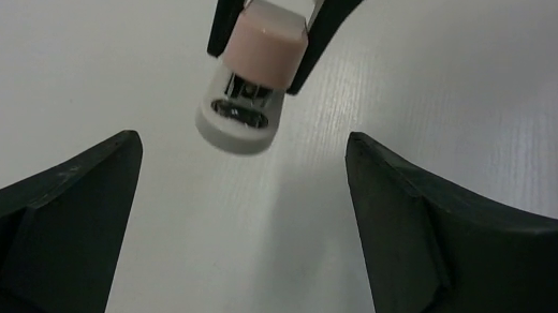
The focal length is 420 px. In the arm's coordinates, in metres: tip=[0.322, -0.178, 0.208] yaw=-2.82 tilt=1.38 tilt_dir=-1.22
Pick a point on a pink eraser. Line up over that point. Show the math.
Pink eraser: at (267, 40)
Spot straight below the gripper: (240, 141)
Error right in the picture ~ 0.017 m
Error up in the picture ~ 0.009 m
Picture right, in the arm's axes = (cos(yaw), sin(yaw)) = (cos(-2.82), sin(-2.82)) = (-0.949, -0.316)
Picture up, in the arm's axes = (-sin(yaw), cos(yaw)) = (0.316, -0.949)
Move = error right * picture right + error up * picture up = 0.017 * (-0.949, -0.316) + 0.009 * (0.316, -0.949) = (-0.013, -0.014) m
New position = tip + move = (0.322, -0.178) + (-0.013, -0.014) = (0.309, -0.192) m
Distance to move = sqrt((-0.013)**2 + (-0.014)**2) = 0.019 m
Lined up already (within 0.02 m)? 0.019 < 0.02, so yes
